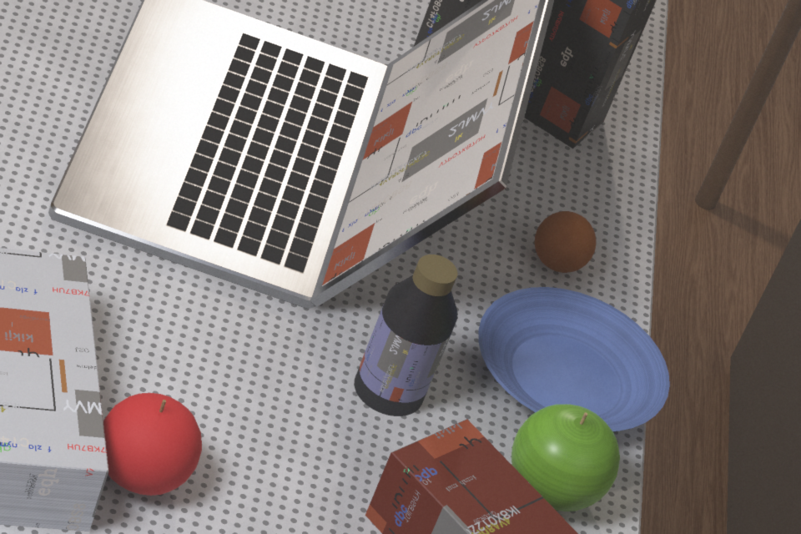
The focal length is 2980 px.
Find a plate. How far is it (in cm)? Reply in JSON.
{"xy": [573, 355], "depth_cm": 230.8}
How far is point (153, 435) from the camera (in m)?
2.033
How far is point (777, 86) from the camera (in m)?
4.043
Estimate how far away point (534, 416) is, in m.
2.163
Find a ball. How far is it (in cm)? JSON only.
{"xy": [565, 241], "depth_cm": 235.0}
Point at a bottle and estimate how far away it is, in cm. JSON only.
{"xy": [409, 339], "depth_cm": 215.5}
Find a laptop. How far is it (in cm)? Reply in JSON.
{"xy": [297, 143], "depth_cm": 238.9}
